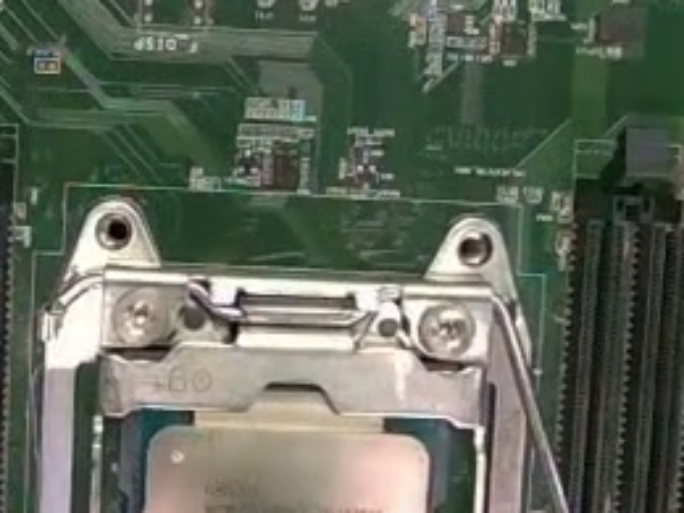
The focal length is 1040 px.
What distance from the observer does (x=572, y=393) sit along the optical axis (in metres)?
0.171

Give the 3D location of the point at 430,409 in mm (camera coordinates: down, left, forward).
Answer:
(23, -13, 163)

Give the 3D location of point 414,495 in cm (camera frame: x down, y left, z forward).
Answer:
(3.7, -1.1, 16.2)

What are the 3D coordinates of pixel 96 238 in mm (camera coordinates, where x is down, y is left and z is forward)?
(-3, 38, 159)

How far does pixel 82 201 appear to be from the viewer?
0.524ft

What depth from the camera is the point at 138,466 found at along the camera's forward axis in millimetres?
159

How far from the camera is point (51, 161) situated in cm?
15.9

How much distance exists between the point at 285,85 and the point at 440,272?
0.038m

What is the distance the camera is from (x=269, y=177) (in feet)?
0.536

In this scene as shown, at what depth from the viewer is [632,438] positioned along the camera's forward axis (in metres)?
0.172

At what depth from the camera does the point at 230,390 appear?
0.518 feet

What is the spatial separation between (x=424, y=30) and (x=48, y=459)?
0.090 metres

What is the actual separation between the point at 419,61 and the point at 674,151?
0.142 feet

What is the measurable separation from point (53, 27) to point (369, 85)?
0.050 metres

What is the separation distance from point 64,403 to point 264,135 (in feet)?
0.172

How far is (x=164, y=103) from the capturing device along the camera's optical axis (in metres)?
0.161

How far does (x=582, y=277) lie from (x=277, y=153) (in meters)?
0.052

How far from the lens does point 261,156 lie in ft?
0.535
